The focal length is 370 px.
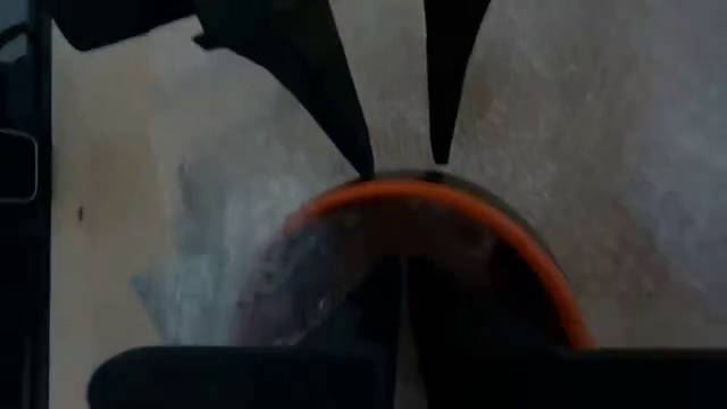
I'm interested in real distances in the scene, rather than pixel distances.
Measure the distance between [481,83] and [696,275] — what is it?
5.34 inches

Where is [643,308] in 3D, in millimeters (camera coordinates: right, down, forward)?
(131, 48, 172)

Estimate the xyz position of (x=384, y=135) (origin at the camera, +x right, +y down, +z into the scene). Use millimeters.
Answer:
(10, -38, 201)

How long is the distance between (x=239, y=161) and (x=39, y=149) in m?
0.14

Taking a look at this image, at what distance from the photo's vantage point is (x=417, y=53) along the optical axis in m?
0.20

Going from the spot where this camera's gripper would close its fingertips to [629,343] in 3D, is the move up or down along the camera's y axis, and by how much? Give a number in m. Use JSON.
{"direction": "down", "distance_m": 0.046}

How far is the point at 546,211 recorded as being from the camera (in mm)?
183

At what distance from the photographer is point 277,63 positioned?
12.3 centimetres

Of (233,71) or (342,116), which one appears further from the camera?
(233,71)

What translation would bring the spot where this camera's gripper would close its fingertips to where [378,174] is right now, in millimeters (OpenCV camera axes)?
(-4, -36, 91)

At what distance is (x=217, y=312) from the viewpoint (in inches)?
8.45

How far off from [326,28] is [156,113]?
15.5cm

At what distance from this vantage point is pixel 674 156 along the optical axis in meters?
0.17

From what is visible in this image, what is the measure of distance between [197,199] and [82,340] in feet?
0.39

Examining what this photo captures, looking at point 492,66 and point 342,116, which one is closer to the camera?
point 342,116

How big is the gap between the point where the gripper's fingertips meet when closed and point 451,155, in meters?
0.10

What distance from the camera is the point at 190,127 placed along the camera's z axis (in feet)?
0.74

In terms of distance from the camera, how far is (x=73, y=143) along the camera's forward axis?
24.2 centimetres

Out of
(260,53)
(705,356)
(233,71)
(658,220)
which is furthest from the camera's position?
(233,71)

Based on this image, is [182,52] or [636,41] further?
[182,52]

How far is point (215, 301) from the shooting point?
215mm

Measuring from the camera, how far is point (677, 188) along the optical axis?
0.17 meters

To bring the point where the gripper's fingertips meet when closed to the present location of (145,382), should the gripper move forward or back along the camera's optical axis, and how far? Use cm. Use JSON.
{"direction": "back", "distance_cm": 7.5}

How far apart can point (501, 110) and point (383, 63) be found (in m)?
0.07

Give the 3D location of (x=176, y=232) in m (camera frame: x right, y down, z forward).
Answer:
(-0.115, 0.016, 0.223)

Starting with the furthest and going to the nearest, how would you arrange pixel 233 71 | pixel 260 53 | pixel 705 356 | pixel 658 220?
pixel 233 71 → pixel 658 220 → pixel 260 53 → pixel 705 356

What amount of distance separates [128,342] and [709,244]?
0.32 m
